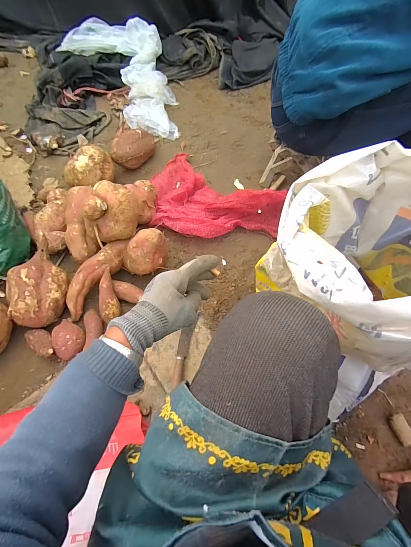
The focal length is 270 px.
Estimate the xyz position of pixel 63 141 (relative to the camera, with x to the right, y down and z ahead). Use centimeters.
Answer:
(-62.1, -57.8, 119.8)

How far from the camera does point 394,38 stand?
50.6 centimetres

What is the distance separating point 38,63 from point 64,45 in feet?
1.196

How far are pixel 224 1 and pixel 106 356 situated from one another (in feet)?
6.322

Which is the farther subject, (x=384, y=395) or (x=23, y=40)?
(x=23, y=40)

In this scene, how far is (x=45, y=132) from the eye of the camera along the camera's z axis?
120.8cm

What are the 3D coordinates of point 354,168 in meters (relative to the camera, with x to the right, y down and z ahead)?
(0.229, -0.162, 0.421)

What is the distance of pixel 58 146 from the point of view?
3.868ft

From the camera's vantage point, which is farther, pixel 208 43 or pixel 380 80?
pixel 208 43

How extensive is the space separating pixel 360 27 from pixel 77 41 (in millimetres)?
1483

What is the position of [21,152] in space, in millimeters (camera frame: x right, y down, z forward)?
(-804, -530, 1194)

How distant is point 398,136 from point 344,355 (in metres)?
0.552

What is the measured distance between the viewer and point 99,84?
141.3cm

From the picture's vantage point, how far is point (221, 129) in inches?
48.46

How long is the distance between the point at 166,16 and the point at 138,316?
1.885 m

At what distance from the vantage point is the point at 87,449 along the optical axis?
0.875 ft

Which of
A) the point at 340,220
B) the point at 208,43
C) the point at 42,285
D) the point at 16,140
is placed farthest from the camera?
the point at 208,43

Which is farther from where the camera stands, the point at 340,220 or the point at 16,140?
the point at 16,140

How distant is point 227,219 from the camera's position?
904 mm

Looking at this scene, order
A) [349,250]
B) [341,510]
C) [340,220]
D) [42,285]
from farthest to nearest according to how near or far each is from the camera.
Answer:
[42,285]
[349,250]
[340,220]
[341,510]

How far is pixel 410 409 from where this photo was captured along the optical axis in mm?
636

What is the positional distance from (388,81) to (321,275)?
1.692 feet

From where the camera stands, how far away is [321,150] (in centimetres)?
72.9
